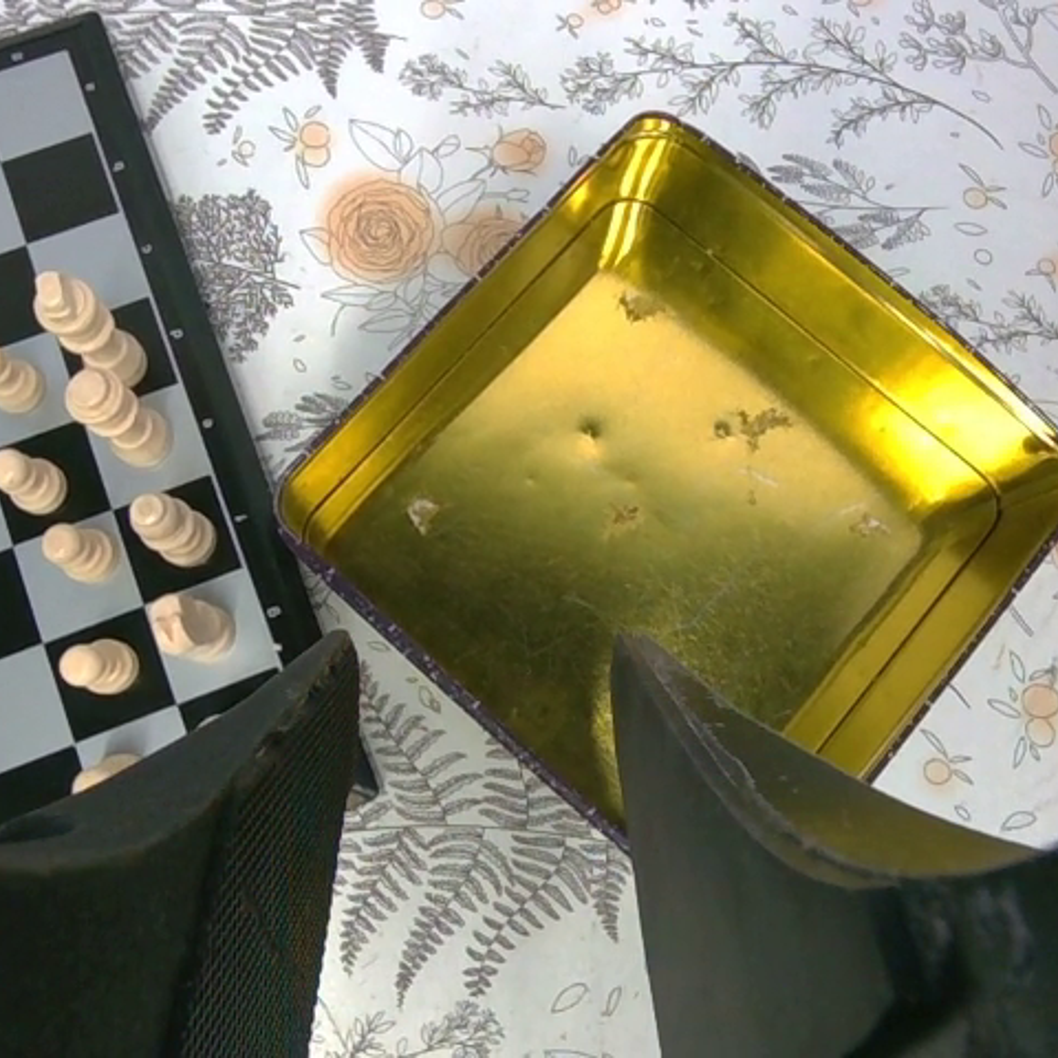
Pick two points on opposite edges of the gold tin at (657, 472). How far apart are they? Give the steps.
True span: about 17.4 cm
Edge pixels: (462, 294), (919, 711)
Span in the image = sqrt((919 - 462)^2 + (711 - 294)^2) = 619 px
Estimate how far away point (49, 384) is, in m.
0.298
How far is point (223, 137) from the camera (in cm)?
33.4
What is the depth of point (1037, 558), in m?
0.258
